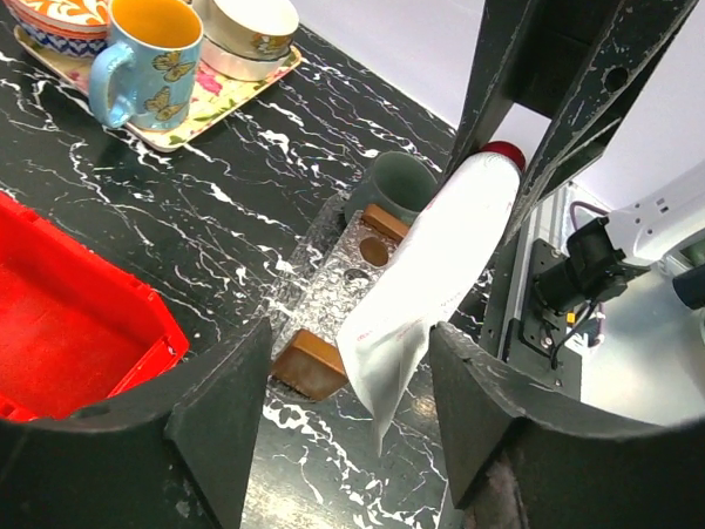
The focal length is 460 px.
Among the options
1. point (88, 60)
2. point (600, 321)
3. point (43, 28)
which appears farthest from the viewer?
point (600, 321)

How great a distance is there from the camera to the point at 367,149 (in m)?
0.659

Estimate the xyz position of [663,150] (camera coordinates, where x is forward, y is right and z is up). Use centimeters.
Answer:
(76.5, 52.4, 19.2)

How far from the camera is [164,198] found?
0.481m

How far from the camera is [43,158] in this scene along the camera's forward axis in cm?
44.6

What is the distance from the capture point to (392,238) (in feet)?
1.607

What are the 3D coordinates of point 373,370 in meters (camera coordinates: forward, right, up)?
(0.134, 0.006, -0.031)

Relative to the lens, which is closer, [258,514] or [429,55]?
[258,514]

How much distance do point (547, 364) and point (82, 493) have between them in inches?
24.31

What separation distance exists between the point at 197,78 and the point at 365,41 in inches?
13.12

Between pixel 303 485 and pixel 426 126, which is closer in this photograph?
pixel 303 485

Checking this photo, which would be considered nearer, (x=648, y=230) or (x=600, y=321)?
(x=648, y=230)

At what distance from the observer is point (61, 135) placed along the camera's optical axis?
46.7 centimetres

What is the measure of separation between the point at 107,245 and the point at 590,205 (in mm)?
794

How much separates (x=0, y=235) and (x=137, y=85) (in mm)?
193

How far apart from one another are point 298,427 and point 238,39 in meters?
0.464

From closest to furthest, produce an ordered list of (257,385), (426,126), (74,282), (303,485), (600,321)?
(257,385)
(74,282)
(303,485)
(600,321)
(426,126)

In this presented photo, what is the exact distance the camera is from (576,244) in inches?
22.89

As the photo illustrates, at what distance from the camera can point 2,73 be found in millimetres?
474

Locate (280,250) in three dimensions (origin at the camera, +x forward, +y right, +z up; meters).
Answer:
(0.511, -0.080, 0.016)

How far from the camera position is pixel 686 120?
721 millimetres

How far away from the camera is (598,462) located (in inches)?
1.80

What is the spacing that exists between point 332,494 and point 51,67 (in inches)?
20.48
